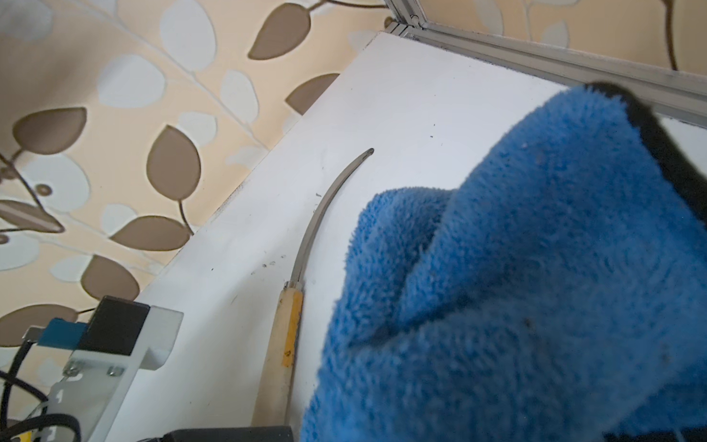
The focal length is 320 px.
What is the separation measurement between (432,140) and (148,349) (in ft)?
0.91

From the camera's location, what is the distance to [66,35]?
439 millimetres

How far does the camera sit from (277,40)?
0.51m

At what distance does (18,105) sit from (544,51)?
63.9 centimetres

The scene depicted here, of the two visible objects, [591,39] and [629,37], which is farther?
[591,39]

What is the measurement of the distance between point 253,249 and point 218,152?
209 millimetres

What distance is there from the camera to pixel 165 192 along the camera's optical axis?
1.863 feet

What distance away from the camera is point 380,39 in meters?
0.50

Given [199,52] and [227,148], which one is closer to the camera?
[199,52]

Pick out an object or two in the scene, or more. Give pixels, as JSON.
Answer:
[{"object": "bunched blue rag", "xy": [552, 299]}]

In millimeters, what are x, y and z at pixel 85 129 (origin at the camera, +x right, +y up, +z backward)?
(-361, 119, -493)

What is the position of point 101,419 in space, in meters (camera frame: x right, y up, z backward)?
(-0.147, -0.109, -0.220)

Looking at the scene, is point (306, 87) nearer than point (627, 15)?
No

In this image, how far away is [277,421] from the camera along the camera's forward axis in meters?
0.27

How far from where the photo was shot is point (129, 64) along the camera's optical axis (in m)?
0.47

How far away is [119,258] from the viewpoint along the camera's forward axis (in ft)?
1.95

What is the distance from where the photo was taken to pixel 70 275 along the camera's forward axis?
583mm

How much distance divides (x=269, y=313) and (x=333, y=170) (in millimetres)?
171
